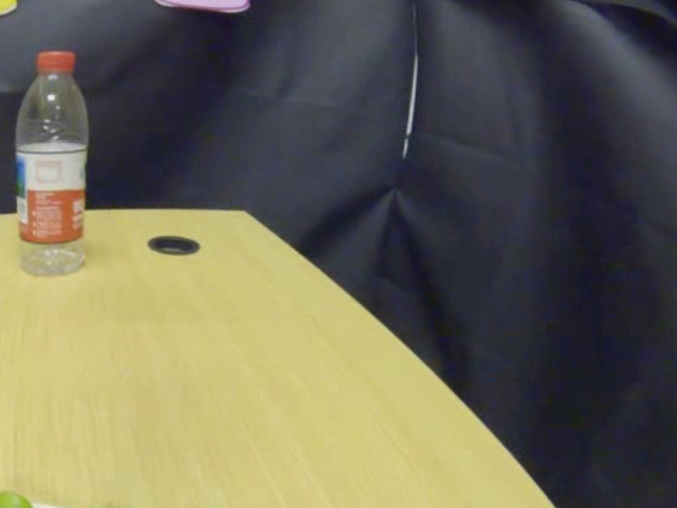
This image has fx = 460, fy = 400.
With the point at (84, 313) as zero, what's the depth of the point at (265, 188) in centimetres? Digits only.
53.8

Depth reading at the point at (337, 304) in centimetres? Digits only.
44.8

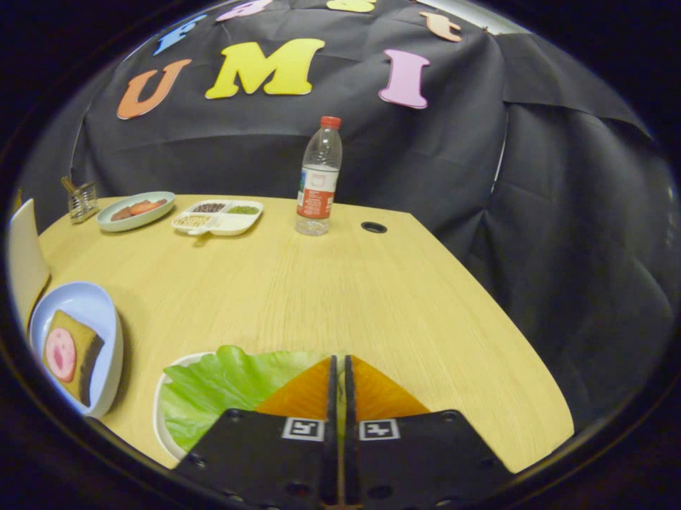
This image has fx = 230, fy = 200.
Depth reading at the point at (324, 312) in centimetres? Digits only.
24.1

